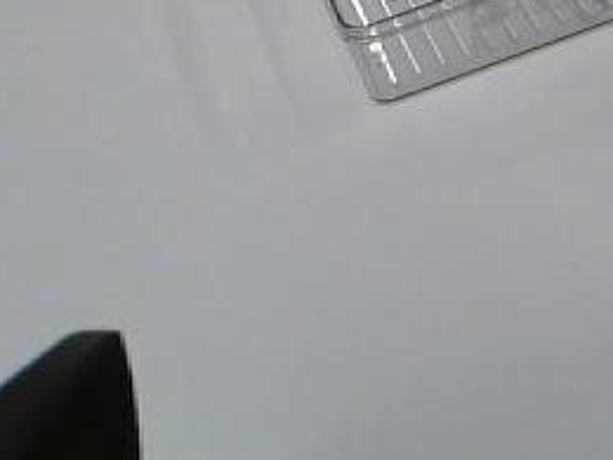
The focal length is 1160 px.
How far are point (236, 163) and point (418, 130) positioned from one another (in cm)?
7.3

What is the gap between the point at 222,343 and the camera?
42.6 centimetres

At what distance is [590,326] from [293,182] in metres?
0.13

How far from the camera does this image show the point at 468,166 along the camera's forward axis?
1.469ft

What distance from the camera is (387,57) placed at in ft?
1.51

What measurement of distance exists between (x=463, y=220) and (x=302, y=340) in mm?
74

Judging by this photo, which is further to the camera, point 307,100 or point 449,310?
point 307,100

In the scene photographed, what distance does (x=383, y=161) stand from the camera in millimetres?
458

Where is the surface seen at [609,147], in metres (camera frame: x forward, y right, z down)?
(0.439, 0.117, -0.031)

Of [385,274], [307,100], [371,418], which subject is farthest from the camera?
[307,100]

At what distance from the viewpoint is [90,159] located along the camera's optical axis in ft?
1.60

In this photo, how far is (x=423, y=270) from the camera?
16.76 inches

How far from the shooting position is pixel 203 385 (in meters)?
0.42

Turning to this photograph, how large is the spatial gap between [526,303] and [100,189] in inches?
7.00

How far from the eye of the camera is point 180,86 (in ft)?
1.65

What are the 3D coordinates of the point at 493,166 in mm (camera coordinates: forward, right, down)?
(445, 72, -24)

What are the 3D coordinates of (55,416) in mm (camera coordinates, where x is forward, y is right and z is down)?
(105, -21, 15)

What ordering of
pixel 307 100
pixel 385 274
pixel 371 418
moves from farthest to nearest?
pixel 307 100 > pixel 385 274 > pixel 371 418

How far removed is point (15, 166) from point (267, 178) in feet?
0.35

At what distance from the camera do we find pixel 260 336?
42.4 cm

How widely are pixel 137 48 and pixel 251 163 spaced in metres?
0.09

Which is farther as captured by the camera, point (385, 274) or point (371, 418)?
point (385, 274)
